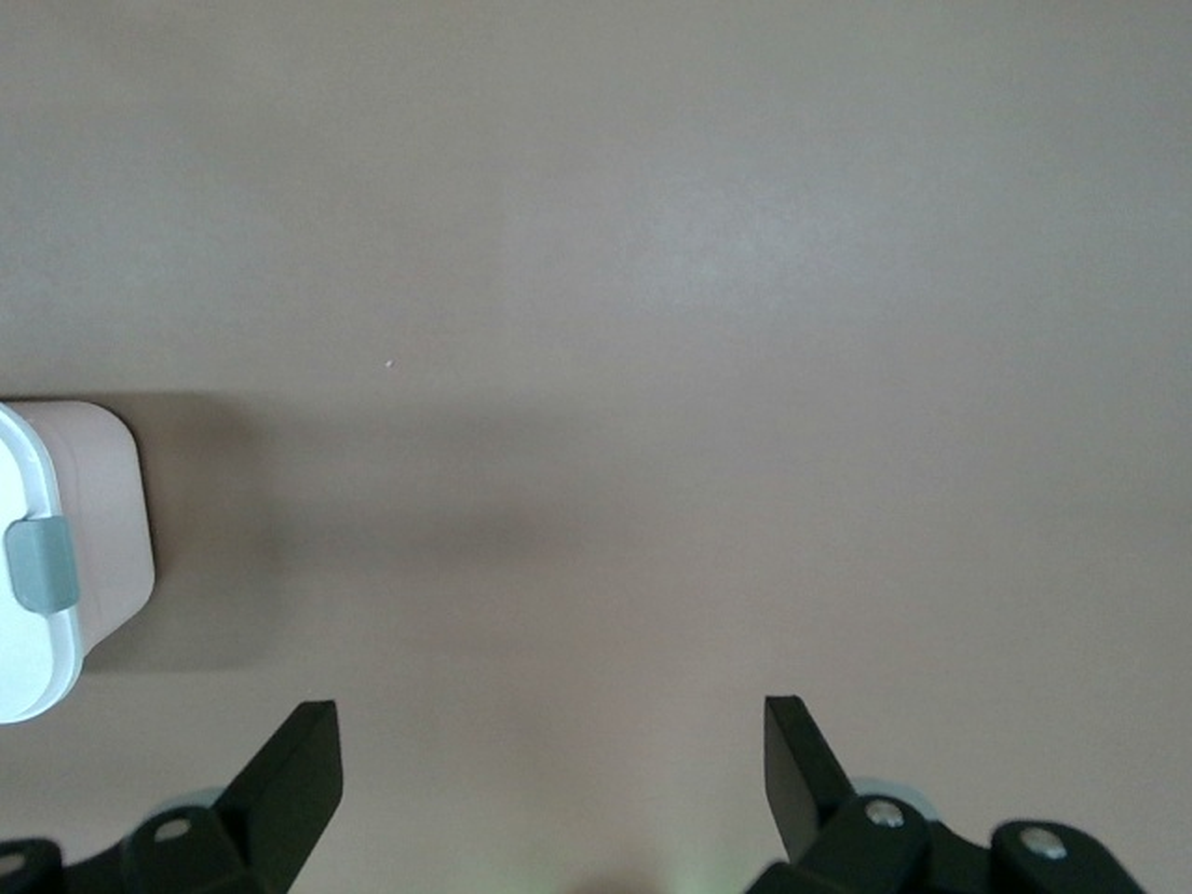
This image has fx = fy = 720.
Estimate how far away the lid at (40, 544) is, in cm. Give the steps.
Physical size ≈ 19.2 cm
Edges: (40, 442), (40, 712)
Size in pixels = 712 - 442 = 270 px
Distance from the camera = focal length × physical size / size in pixels = 720 × 19.2 / 270 = 51.2 cm
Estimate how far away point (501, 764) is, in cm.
67.4
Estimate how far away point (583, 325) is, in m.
0.596
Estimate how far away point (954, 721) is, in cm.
65.8
